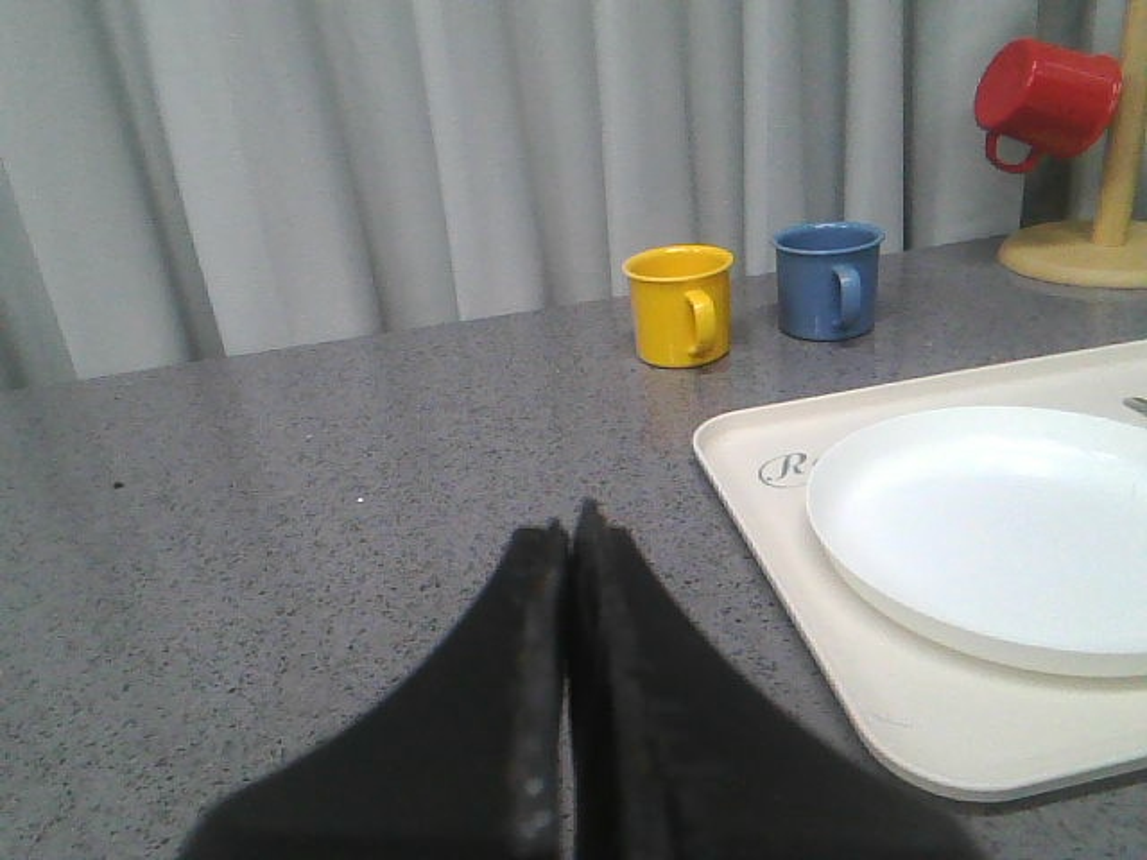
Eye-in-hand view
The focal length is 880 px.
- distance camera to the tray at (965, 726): 30.6 cm.
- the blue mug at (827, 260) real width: 6.8 cm.
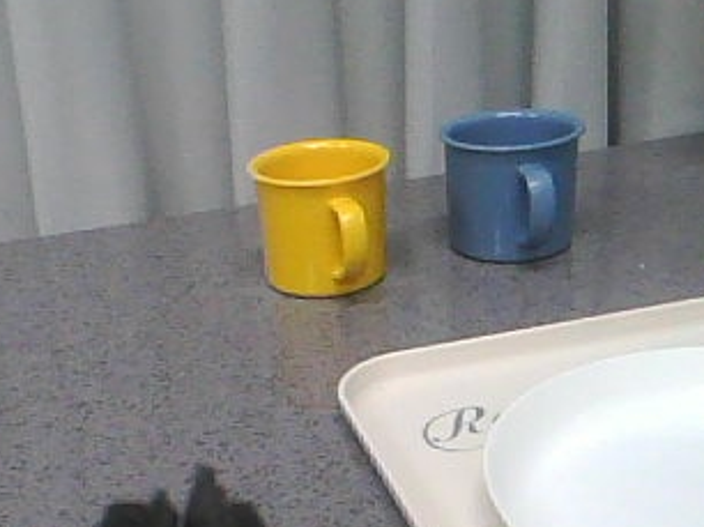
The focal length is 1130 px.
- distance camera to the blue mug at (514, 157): 60.5 cm.
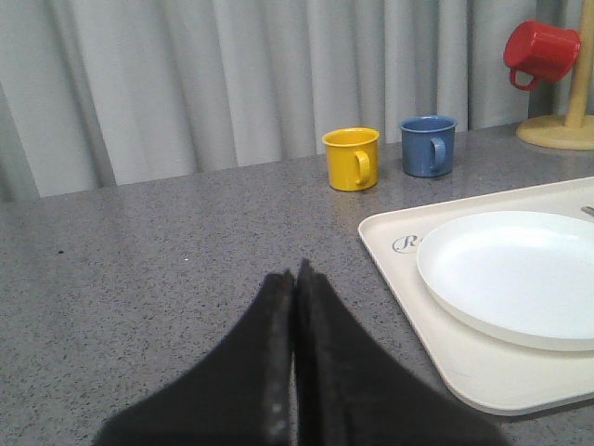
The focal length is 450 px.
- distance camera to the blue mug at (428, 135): 60.6 cm.
